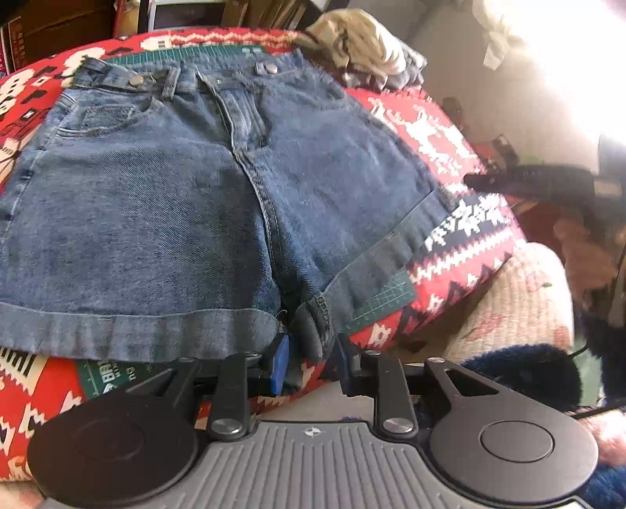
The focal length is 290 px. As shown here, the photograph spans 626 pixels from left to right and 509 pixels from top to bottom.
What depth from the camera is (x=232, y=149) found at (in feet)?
0.808

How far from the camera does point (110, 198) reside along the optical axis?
18.9cm

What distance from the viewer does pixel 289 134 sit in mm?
280

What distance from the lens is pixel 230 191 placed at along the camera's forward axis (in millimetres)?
225

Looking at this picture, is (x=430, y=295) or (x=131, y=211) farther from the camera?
(x=430, y=295)

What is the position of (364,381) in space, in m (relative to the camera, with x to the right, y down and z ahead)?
(0.018, 0.039, 0.099)

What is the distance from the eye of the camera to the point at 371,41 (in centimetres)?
35.0

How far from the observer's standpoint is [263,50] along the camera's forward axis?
0.362 meters

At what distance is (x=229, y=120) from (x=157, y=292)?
0.181 m

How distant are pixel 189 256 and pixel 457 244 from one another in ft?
1.010

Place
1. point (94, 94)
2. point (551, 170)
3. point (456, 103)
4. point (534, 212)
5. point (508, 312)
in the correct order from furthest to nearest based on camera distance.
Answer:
point (456, 103), point (534, 212), point (508, 312), point (94, 94), point (551, 170)

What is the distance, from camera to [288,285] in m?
0.197

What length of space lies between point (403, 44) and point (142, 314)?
62.6cm

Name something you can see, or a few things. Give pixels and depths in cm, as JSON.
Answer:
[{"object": "red patterned blanket", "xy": [462, 250], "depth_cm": 33.7}, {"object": "pale fuzzy rug", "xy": [508, 313], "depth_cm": 29.8}, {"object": "green cutting mat", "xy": [376, 300], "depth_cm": 25.8}]

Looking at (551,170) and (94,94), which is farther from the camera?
(94,94)

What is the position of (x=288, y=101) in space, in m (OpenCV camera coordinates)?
(-0.029, -0.205, 0.306)

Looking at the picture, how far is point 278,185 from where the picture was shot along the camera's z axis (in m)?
0.243

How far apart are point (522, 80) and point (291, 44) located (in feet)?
4.165
